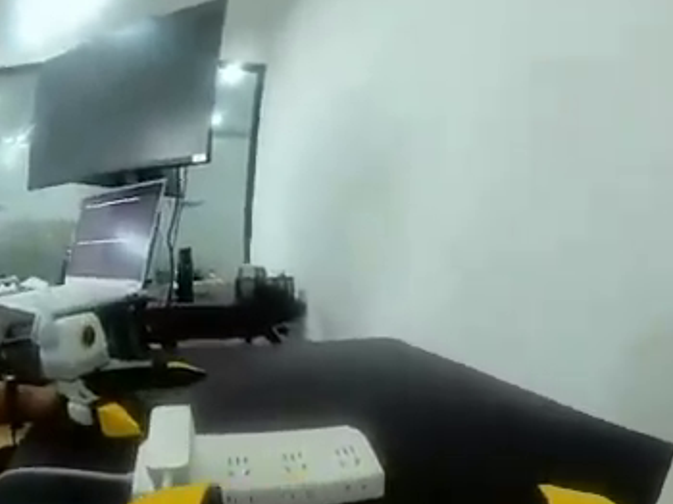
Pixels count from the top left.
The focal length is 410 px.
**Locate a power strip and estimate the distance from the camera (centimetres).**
x=281, y=468, 28.0 cm

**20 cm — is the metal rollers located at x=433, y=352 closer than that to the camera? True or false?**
no metal rollers in view

